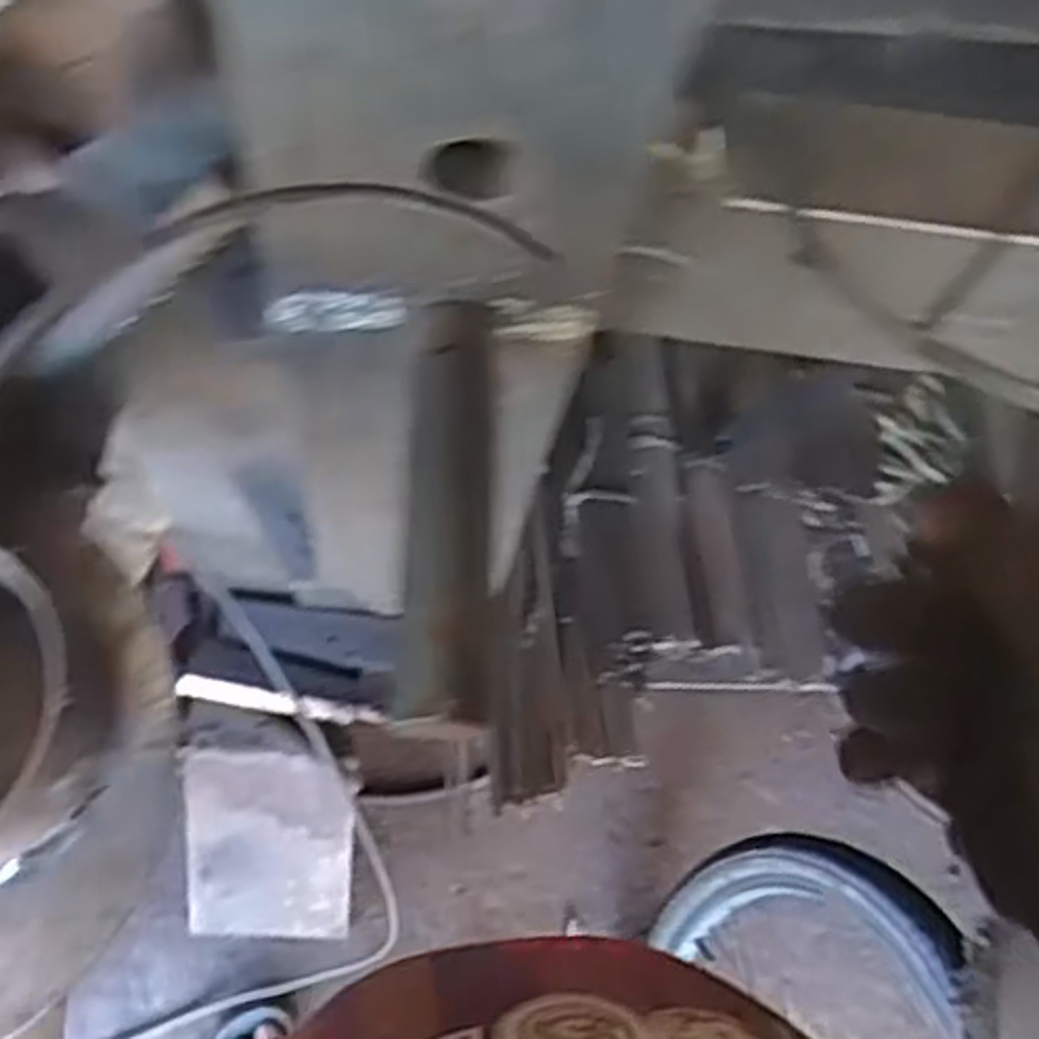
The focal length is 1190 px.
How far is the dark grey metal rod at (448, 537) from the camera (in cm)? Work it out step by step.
Edges: (448, 301), (440, 716)
Actual size ≈ 14.8 cm
Size in pixels = √((448 - 440)² + (716 - 301)²) = 415 px
Depth = focal length × actual size / size in pixels = 1190 × 14.8 / 415 = 42.4 cm
